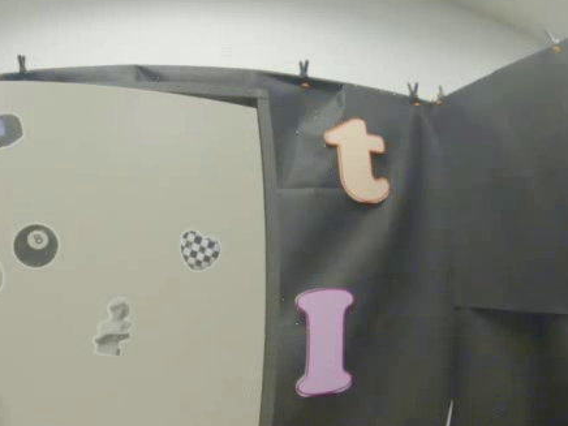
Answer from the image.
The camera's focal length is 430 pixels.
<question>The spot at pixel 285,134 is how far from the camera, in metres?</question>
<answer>1.189 metres</answer>
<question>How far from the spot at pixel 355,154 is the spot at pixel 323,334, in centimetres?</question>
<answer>56.9 centimetres</answer>
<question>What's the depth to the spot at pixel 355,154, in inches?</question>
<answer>47.8 inches</answer>
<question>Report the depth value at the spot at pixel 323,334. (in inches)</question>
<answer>42.2 inches</answer>
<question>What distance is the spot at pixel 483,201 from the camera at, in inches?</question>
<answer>45.2 inches</answer>
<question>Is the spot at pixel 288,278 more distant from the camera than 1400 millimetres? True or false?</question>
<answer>False</answer>
